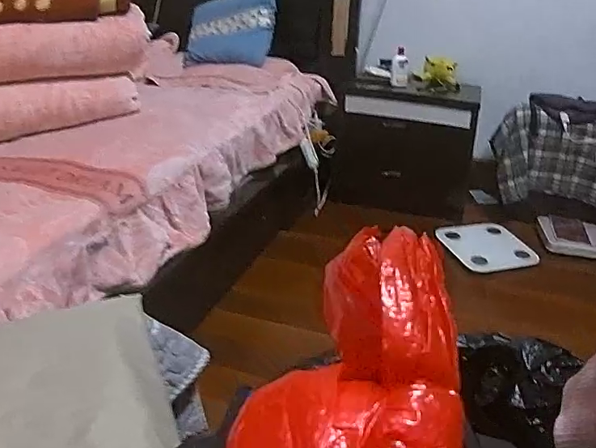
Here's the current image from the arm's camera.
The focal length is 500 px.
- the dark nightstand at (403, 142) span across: 48.8 centimeters
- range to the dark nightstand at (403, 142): 173.5 centimeters
